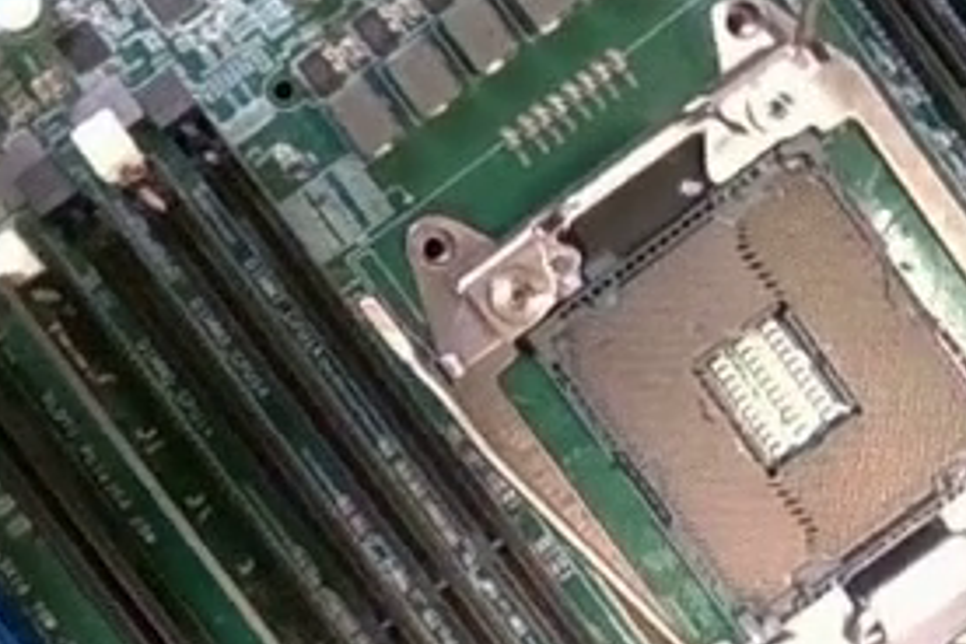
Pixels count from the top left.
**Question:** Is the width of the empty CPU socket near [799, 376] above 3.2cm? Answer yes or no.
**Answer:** Yes.

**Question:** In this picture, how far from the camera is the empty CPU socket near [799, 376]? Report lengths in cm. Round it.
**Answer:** Its depth is about 21cm.

